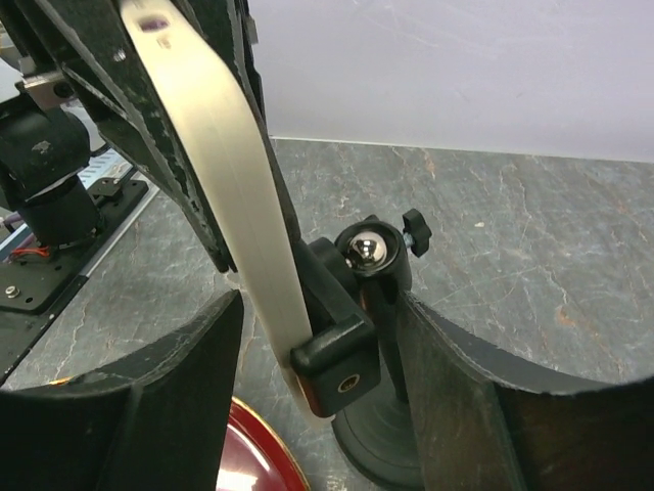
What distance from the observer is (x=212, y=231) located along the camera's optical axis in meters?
0.094

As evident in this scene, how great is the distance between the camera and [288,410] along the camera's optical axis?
286 millimetres

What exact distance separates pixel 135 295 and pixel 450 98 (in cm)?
47.1

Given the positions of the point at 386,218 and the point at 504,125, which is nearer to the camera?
the point at 386,218

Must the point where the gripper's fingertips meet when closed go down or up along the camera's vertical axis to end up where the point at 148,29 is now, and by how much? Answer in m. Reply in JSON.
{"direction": "up", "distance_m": 0.062}

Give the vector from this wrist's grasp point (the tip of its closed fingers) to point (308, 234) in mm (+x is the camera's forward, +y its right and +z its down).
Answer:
(271, -16, -33)

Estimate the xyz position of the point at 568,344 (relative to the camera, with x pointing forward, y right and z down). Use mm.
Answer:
(312, 192, 77)

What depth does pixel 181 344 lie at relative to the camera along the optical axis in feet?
0.315

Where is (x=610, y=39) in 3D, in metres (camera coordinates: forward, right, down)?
(0.469, 0.338, -0.245)

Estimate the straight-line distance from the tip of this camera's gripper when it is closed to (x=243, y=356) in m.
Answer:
0.194

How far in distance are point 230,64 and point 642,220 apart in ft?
1.553

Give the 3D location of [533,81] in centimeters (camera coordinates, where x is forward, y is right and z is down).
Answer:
(51.8, 27.3, -21.6)

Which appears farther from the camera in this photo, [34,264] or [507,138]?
[507,138]

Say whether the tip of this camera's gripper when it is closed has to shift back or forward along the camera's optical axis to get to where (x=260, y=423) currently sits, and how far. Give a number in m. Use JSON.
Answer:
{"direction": "forward", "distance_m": 0.105}

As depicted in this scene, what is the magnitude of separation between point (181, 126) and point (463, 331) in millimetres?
83

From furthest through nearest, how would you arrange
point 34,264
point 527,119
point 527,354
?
1. point 527,119
2. point 34,264
3. point 527,354

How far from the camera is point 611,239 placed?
39.2cm

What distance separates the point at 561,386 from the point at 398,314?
0.079 metres

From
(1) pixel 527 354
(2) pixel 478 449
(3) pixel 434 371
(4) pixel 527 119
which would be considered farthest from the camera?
(4) pixel 527 119

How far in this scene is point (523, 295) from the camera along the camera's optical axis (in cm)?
34.9

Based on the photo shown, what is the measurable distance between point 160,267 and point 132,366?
1.104 feet

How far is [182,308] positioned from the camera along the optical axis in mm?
357

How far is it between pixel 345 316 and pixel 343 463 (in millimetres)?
191

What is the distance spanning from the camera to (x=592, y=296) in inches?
13.56

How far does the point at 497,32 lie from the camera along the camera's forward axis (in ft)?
1.601

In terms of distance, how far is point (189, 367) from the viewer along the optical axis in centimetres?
8.8

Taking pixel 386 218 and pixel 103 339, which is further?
pixel 386 218
